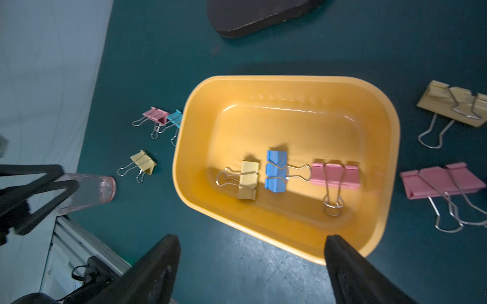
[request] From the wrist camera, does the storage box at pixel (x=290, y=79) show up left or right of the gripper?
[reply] Right.
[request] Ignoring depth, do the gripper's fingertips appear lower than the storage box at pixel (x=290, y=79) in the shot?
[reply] Yes.
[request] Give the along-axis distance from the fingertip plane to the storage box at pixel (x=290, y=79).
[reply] 13.9cm.
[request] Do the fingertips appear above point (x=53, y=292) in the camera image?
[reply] Yes.
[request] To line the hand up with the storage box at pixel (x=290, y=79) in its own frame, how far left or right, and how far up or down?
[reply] Right 4.6cm; up 6.8cm.
